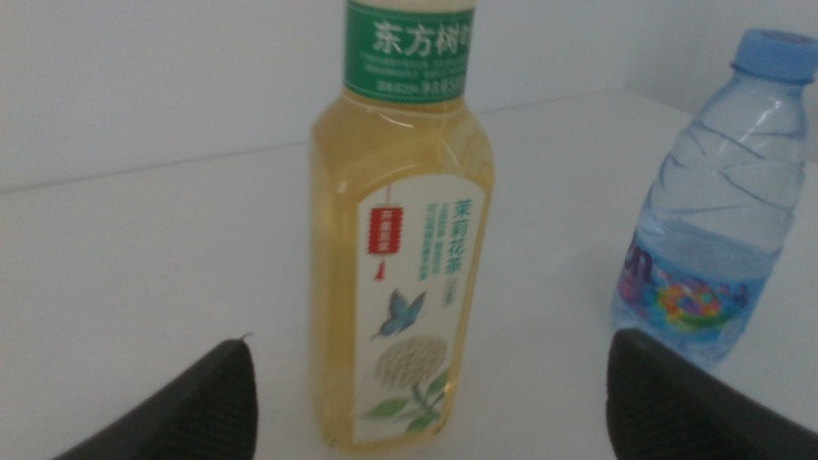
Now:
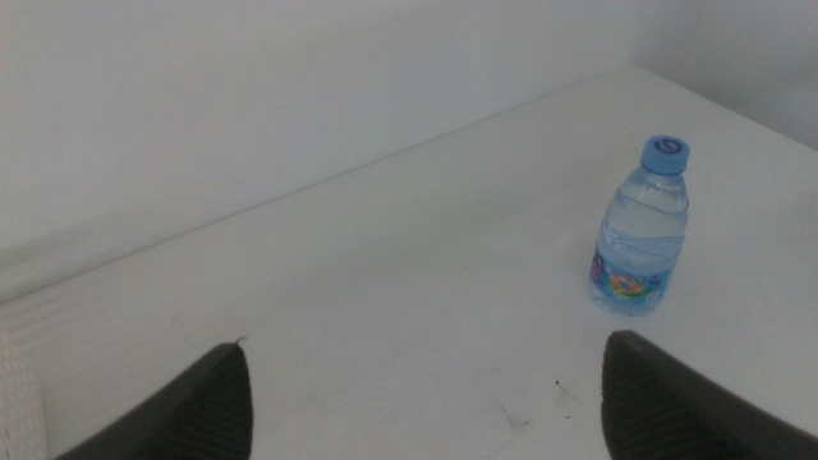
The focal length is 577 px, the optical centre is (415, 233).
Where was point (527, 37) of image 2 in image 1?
[510, 21]
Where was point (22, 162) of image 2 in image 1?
out of view
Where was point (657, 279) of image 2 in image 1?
[746, 293]
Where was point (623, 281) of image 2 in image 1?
[686, 295]
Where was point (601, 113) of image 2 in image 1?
[596, 128]
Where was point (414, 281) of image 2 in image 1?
hidden
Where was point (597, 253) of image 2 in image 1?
[638, 250]
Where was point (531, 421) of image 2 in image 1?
out of view
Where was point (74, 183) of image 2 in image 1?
out of view
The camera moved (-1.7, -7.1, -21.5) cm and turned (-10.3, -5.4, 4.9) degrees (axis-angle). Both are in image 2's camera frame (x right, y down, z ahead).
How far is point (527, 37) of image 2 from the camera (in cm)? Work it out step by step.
Match in image 1: (510, 21)
Lens distortion: small
With the camera's turn undone = (510, 21) rotated by (10.3, 5.4, -4.9) degrees = (553, -123)
Shift in y = -123 − 37 = -160 px
Pixels from centre = -123 − 233 = -356 px
Depth = (focal length × move down − pixels from centre × move ahead) ÷ shift = (577 × (-7.1) − (-356) × (-21.5)) ÷ (-160) = (-4096.7 − 7654) ÷ (-160) = -11750.7 ÷ (-160) = 73.4 cm
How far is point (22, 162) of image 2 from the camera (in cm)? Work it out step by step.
Match in image 1: out of view, so can't triangulate
Depth by eye ≈ 51.1 cm
